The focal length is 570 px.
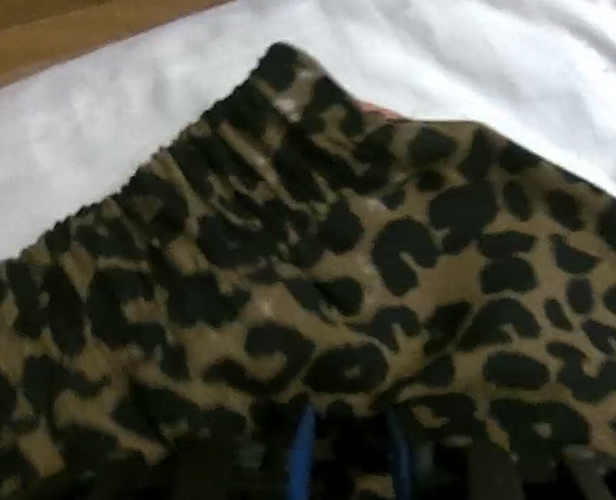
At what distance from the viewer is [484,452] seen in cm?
8.8

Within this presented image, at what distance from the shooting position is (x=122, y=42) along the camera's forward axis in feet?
0.715

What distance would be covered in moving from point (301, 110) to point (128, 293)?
77 millimetres

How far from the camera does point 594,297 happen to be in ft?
0.502

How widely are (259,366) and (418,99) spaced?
11.9 centimetres

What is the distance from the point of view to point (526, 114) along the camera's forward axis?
0.649 feet

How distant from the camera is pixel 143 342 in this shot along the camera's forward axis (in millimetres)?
144

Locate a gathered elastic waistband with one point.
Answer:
(228, 171)

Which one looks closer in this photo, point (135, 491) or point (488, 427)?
point (135, 491)

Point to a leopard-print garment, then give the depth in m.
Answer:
(427, 278), 0.160 m

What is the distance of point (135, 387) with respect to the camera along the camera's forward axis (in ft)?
0.450

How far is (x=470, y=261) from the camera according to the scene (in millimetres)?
159

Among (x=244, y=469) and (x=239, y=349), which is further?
(x=239, y=349)

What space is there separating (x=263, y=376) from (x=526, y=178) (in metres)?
0.101

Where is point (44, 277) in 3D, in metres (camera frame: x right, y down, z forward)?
(-0.077, 0.008, 0.151)

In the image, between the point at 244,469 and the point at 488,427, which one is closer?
the point at 244,469

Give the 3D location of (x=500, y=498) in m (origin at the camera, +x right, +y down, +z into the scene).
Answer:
(0.027, 0.036, 0.072)

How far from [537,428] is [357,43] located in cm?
15.6

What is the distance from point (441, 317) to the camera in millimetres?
155
